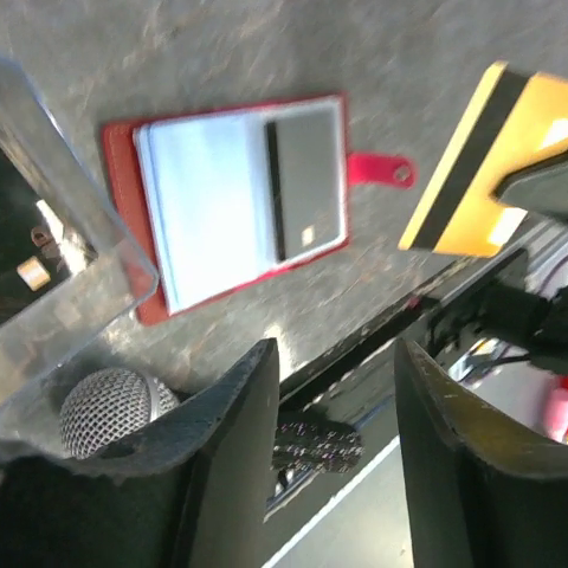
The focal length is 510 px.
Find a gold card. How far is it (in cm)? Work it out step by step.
Pixel: (528, 113)
Opposite edges: (456, 254), (548, 75)
Size in pixels = √((548 − 456)² + (254 − 75)²) = 201 px
True size ≈ 8.1 cm
Depth = focal length × true size / size in pixels = 510 × 8.1 / 201 = 20.6 cm
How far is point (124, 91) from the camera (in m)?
0.233
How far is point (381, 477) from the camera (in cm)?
51.3
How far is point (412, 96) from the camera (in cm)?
38.4
